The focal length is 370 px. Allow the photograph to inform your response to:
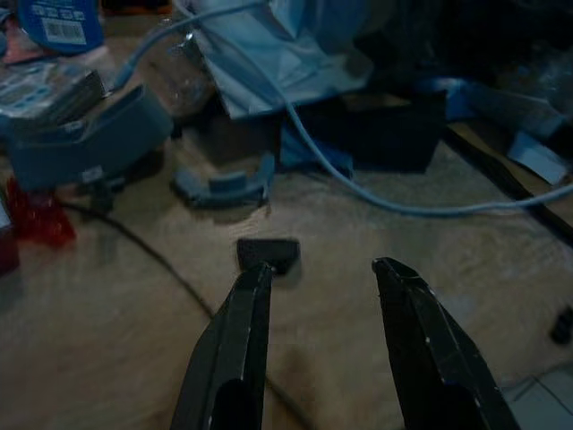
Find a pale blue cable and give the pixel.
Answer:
(369, 197)

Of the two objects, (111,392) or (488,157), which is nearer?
(111,392)

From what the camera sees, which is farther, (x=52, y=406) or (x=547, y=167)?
(x=547, y=167)

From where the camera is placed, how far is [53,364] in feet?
0.544

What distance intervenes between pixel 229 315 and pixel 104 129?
170mm

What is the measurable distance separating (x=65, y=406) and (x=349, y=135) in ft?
0.685

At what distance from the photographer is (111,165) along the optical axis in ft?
0.700

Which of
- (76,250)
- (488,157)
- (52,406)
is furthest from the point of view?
(488,157)

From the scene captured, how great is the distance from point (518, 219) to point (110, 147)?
251mm

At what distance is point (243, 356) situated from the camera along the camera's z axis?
7.0cm

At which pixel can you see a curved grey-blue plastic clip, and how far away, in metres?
(224, 185), 0.232 metres

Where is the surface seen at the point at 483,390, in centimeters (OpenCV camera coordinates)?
(3.4, 3.1, 6.5)

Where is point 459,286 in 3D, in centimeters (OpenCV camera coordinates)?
(9.1, 3.9, 19.8)

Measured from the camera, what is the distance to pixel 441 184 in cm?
25.1

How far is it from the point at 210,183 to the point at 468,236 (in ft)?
0.530

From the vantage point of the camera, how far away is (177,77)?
1.005 ft

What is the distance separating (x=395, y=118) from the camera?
0.238 meters

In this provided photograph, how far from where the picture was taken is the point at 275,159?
10.13 inches

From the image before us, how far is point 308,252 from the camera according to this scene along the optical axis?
21.1 cm
